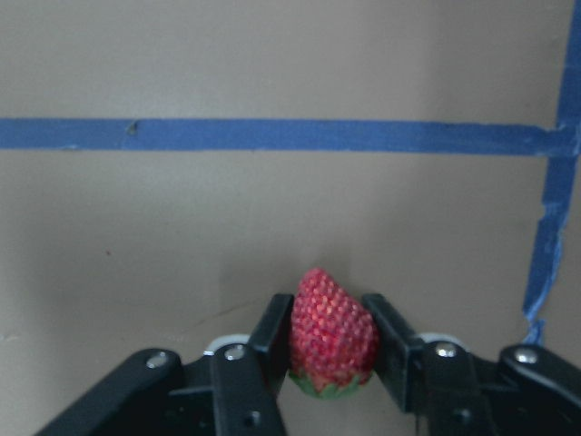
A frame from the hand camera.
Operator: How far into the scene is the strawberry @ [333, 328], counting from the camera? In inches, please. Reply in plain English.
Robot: Looks like 5.0 inches.
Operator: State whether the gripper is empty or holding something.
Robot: The gripper is holding something.
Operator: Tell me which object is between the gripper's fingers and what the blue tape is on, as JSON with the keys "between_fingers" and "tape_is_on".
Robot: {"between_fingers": "strawberry", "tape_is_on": "greyish flat surface"}
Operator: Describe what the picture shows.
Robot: A black two-fingered gripper holds a red strawberry above a plain greyish surface marked with strips of blue tape.
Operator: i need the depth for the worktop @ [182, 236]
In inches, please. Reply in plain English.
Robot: That's 5.7 inches.
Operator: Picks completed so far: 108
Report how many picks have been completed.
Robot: 108 picks
